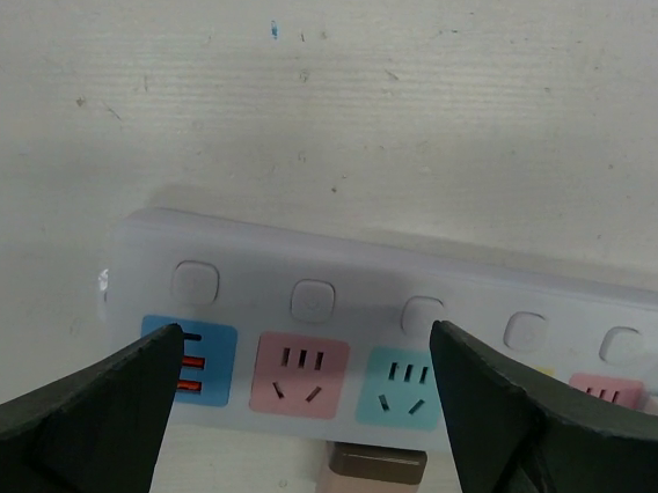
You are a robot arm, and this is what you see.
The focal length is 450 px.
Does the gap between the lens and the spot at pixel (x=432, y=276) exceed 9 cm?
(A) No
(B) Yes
B
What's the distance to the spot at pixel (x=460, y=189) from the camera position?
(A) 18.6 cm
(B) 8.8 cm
A
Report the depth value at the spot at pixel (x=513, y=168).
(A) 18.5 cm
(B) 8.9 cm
A
